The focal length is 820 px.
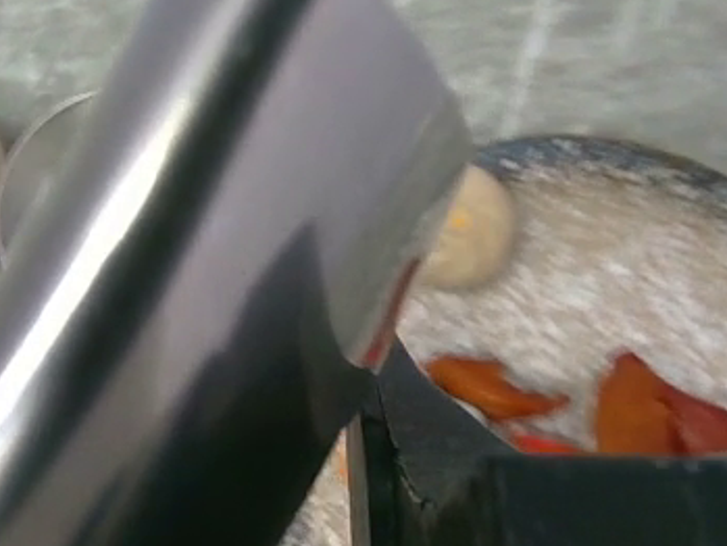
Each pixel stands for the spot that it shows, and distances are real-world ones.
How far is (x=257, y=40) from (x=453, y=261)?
297 millimetres

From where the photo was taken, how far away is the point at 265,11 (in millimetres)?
72

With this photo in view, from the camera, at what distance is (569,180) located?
39.4 centimetres

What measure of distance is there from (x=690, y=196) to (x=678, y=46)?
0.283 ft

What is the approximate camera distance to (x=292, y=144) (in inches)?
2.82

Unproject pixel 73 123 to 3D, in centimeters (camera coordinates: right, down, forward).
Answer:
(-13.9, -7.1, 38.3)

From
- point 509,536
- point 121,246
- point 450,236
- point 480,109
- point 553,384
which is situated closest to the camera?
point 509,536

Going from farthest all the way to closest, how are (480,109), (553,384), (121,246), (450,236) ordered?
(480,109) > (553,384) > (450,236) > (121,246)

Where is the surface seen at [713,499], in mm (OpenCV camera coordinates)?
(14, 9, 34)

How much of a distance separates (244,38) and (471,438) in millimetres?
46

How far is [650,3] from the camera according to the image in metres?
0.423

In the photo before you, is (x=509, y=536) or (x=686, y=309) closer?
(x=509, y=536)

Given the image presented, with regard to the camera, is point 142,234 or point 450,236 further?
point 450,236

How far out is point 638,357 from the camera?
36.0cm

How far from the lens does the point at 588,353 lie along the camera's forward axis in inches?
15.03

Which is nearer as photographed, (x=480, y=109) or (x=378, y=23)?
(x=378, y=23)

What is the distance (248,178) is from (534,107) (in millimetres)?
369

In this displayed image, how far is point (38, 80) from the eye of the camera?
43.9cm

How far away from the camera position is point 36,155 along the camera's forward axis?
378mm

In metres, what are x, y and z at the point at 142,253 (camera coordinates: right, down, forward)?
(-0.017, -0.002, 0.064)

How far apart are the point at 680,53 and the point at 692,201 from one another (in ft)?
0.277

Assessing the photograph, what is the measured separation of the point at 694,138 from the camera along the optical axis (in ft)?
1.338

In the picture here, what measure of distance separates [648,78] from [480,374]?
0.177 metres
